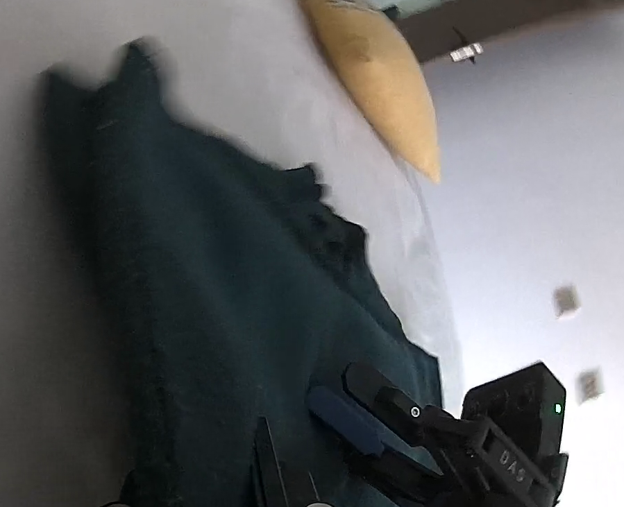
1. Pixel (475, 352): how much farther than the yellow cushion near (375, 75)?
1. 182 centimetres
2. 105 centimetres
2
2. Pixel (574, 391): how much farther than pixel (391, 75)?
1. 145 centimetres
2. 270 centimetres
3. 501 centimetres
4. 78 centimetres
4
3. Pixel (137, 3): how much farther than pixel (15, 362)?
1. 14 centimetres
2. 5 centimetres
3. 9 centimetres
1
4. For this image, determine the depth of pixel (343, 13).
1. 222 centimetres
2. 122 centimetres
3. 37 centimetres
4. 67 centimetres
4
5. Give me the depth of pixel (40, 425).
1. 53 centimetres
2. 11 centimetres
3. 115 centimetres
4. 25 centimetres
2
